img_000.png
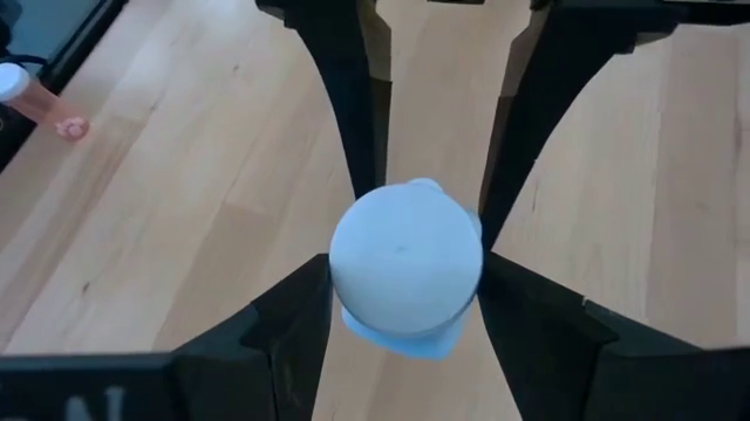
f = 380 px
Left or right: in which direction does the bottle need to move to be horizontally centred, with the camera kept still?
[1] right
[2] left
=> 1
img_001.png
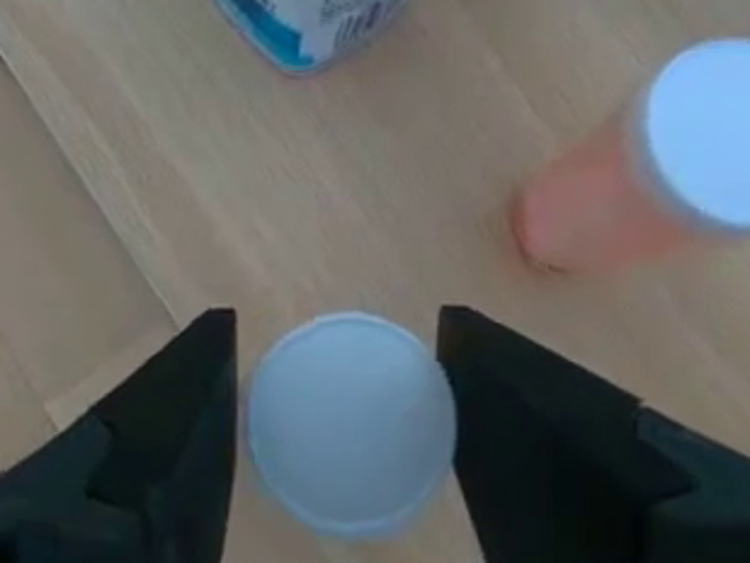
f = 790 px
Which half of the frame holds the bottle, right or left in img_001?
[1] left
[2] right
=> 2
